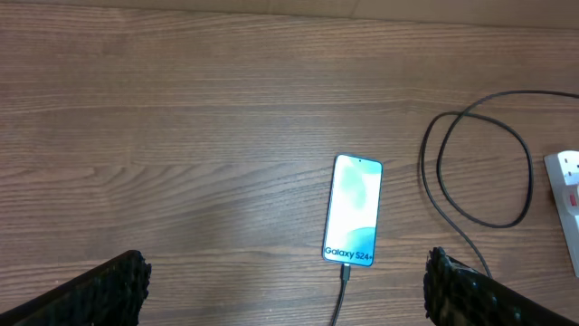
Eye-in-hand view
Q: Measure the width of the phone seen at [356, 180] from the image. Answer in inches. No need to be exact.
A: That'd be about 3 inches.
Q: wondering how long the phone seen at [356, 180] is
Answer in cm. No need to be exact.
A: close to 16 centimeters
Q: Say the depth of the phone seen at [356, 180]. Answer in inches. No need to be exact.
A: Roughly 18 inches.
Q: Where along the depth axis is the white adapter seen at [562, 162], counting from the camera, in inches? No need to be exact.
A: 19 inches or so.
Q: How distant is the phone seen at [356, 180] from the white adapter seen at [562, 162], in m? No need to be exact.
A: ~0.36 meters
